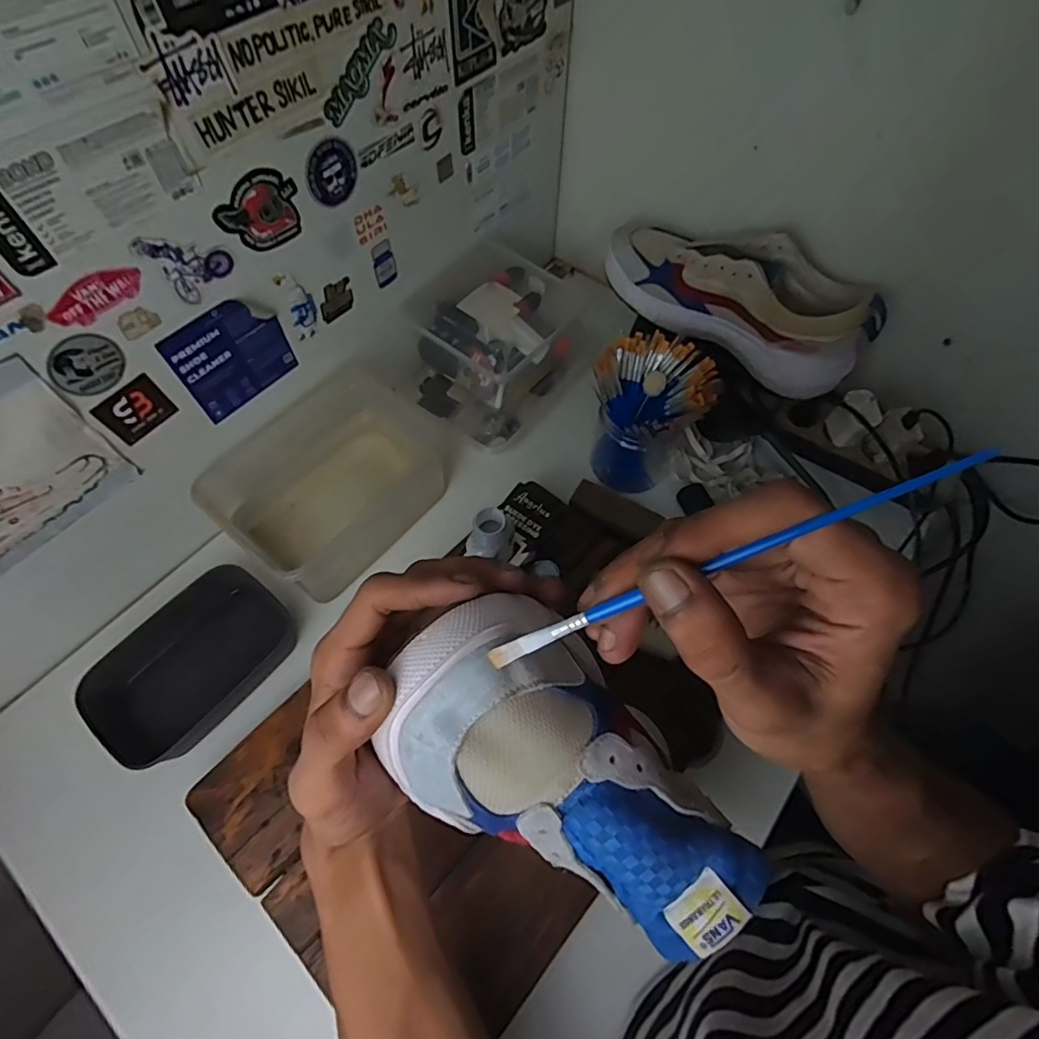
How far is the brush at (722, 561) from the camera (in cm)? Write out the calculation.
Edge pixels: (490, 660), (986, 451)
Actual size parallel to the image plane ~ 17.4 cm
Size in the image = sqrt((986 - 490)**2 + (660 - 451)**2) = 538 px
Focal length ~ 540 px
Depth = focal length * actual size / size in the image = 540 * 17.4 / 538 = 17.5 cm
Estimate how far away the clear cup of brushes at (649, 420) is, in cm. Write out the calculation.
Edge pixels: (642, 333), (642, 493)
Actual size parallel to the image plane ~ 16.7 cm
Size in the image = 493 - 333 = 160 px
Depth = focal length * actual size / size in the image = 540 * 16.7 / 160 = 56.4 cm
